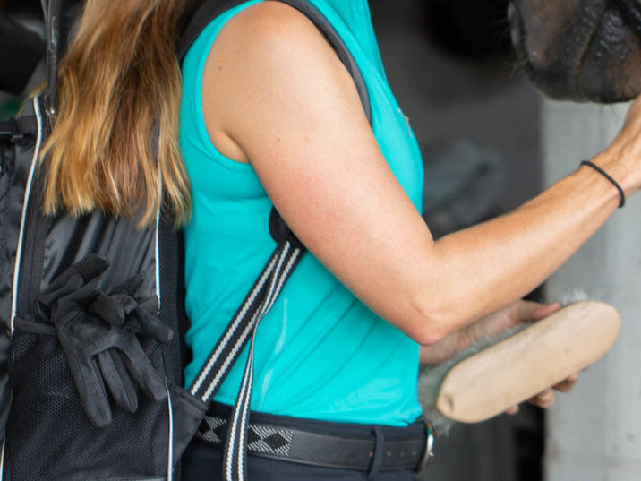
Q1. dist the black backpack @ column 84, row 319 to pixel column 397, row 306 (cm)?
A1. 29.9 centimetres

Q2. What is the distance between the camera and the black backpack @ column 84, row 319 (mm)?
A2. 1696 millimetres

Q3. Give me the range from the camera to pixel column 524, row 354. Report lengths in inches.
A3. 71.4 inches

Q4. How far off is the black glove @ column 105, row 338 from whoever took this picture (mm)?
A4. 1665 millimetres

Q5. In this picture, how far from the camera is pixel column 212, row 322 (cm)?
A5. 174.0 centimetres

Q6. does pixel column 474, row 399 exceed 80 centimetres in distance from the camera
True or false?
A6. true

